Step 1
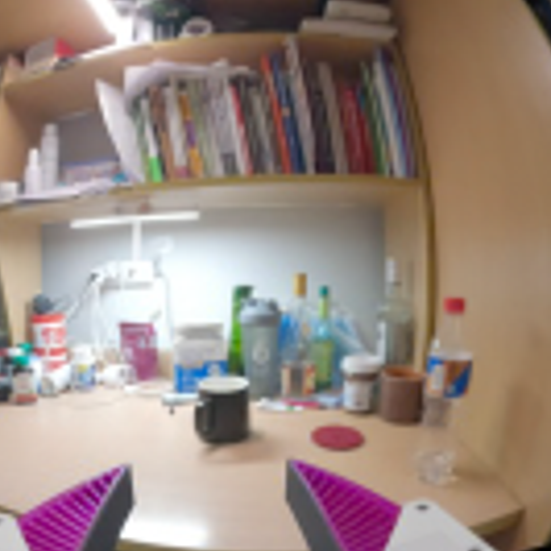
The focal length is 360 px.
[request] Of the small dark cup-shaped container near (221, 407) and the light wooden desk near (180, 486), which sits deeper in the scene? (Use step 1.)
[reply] the small dark cup-shaped container
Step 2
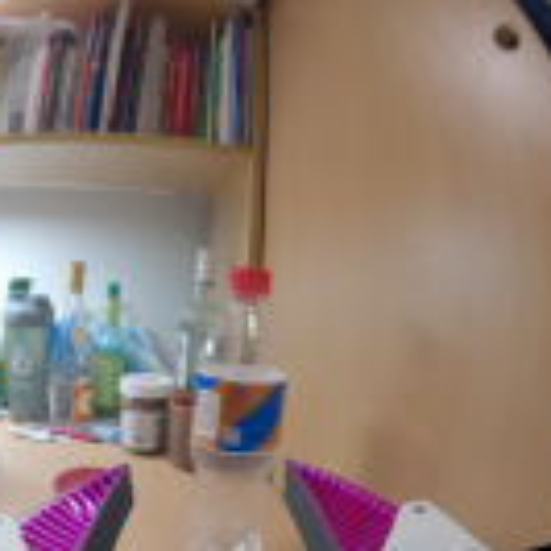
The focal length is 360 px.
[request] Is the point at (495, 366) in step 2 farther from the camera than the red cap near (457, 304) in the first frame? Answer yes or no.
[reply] no
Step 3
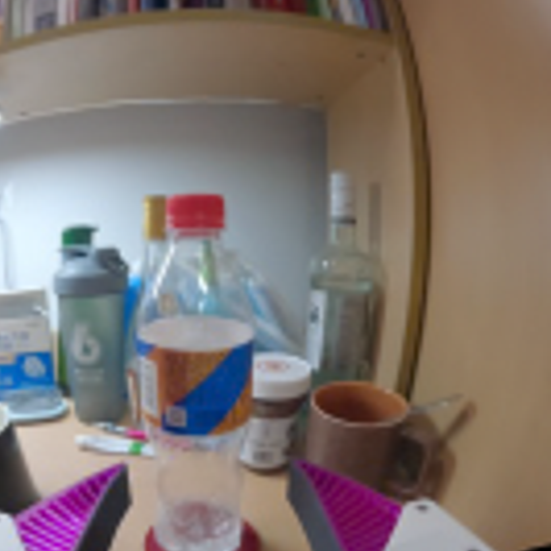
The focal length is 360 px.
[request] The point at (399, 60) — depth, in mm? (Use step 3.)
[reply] 336 millimeters
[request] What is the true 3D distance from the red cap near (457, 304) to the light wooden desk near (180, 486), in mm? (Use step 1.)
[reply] 440 millimeters
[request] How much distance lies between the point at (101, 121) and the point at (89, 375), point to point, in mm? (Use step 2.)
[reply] 423 millimeters
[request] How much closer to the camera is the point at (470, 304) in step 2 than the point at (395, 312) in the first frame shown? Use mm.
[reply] 571 millimeters
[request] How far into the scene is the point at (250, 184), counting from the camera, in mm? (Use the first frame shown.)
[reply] 707 millimeters
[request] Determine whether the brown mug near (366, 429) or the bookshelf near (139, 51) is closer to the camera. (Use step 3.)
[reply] the brown mug
